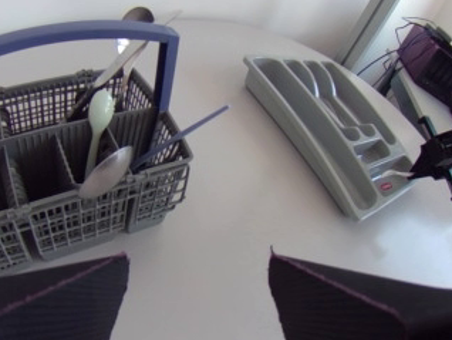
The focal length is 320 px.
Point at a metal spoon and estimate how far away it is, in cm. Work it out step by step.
Location: (111, 171)
Opposite edges: (81, 197), (133, 152)
Size in pixels = √((133 − 81)² + (197 − 152)²) = 69 px
True size ≈ 4.5 cm
Depth = focal length × true size ÷ size in pixels = 320 × 4.5 ÷ 69 = 20.9 cm
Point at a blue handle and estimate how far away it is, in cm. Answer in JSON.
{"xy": [85, 30], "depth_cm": 20.3}
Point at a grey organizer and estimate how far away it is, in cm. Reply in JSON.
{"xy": [306, 93], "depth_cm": 56.6}
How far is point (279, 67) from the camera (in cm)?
60.4
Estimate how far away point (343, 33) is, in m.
1.144
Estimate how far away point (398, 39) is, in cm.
123.5
